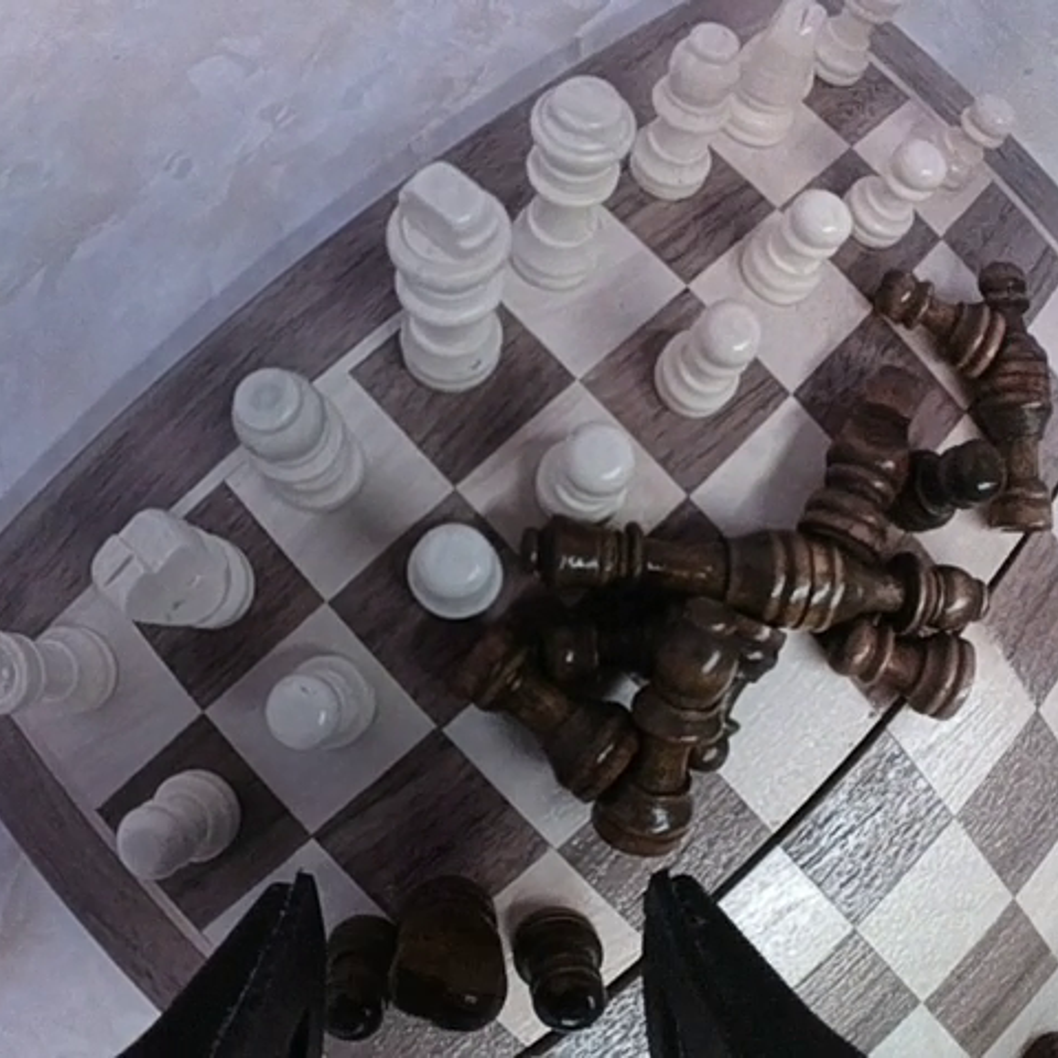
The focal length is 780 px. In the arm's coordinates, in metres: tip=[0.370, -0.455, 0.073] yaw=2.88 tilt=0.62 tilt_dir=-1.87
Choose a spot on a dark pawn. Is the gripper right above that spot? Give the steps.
Dark pawn: at (554, 942)
Where the gripper would land: (476, 851)
Offset right in the image: about 0.012 m
Offset up in the image: about -0.014 m
Image right, in the arm's axes = (cos(yaw), sin(yaw)) = (cos(2.88), sin(2.88)) = (-0.966, 0.259)
Image up, in the arm's axes = (-sin(yaw), cos(yaw)) = (-0.259, -0.966)
Move = offset right * image right + offset up * image up = 0.012 * (-0.966, 0.259) + (-0.014) * (-0.259, -0.966) = (-0.008, 0.017) m
Goal = tip + move = (0.370, -0.455) + (-0.008, 0.017) = (0.362, -0.438) m
Length of the move = sqrt((-0.008)^2 + 0.017^2) = 0.019 m
Lined up (within 0.02 m)? 0.019 < 0.02, so yes
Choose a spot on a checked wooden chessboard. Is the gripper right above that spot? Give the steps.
Checked wooden chessboard: at (849, 810)
Where the gripper would land: (476, 851)
Offset right in the image: about 0.072 m
Offset up in the image: about 0.001 m
Image right, in the arm's axes = (cos(yaw), sin(yaw)) = (cos(2.88), sin(2.88)) = (-0.966, 0.259)
Image up, in the arm's axes = (-sin(yaw), cos(yaw)) = (-0.259, -0.966)
Move = offset right * image right + offset up * image up = 0.072 * (-0.966, 0.259) + 0.001 * (-0.259, -0.966) = (-0.070, 0.018) m
Goal = tip + move = (0.370, -0.455) + (-0.070, 0.018) = (0.300, -0.437) m
Length of the move = sqrt((-0.070)^2 + 0.018^2) = 0.072 m
Lined up (within 0.02 m)? 0.072 >= 0.02, so no
